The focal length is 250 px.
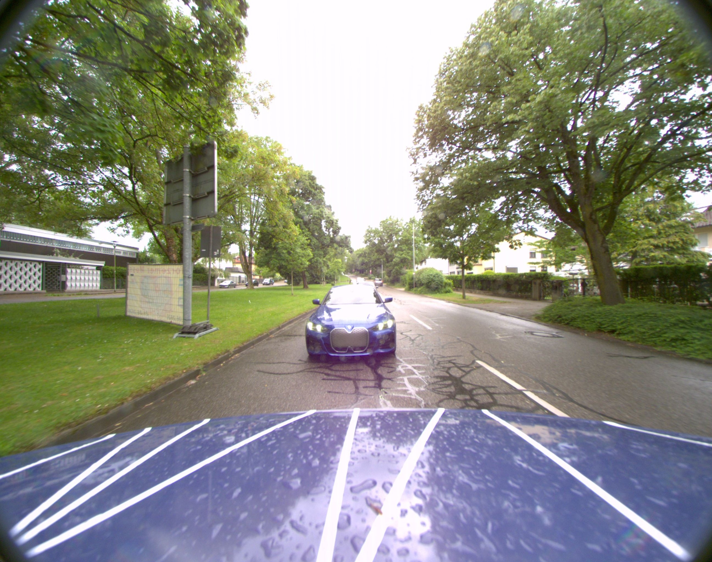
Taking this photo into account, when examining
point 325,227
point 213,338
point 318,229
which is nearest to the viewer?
point 213,338

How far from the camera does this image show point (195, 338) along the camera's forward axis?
6302 millimetres

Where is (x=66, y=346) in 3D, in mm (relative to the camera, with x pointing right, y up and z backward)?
(-6394, -1375, -5499)

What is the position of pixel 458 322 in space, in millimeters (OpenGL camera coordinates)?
(3930, -1499, -9765)

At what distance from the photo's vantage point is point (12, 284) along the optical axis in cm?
1920

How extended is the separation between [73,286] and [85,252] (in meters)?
9.90

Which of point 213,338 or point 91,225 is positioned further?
point 91,225

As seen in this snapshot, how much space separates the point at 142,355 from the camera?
510 cm

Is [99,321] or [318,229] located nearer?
[99,321]

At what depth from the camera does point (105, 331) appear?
692 cm

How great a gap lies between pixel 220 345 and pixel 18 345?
13.4 ft

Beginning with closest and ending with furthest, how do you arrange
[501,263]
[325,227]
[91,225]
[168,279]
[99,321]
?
[168,279] < [99,321] < [91,225] < [325,227] < [501,263]

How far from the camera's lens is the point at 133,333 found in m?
6.78

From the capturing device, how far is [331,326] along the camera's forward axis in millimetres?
4791

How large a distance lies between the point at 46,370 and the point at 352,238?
1145 inches

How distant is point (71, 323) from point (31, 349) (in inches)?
119

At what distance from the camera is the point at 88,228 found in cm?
1682

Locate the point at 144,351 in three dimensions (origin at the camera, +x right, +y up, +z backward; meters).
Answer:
(-4.62, -1.46, -5.44)

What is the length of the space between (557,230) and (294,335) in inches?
531

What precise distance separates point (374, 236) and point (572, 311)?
4099cm

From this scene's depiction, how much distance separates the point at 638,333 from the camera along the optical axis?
6275mm

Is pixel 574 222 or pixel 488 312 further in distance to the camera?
pixel 488 312

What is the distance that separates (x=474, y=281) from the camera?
24.7 m
